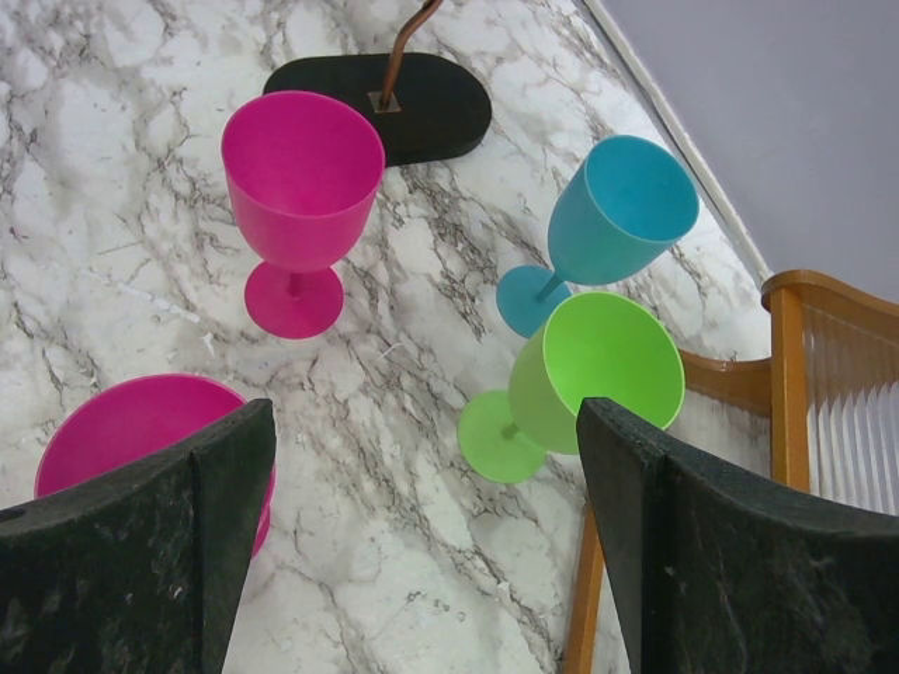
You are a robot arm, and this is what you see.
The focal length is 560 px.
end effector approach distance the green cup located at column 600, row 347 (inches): 5.1
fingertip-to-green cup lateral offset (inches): right: 3.9
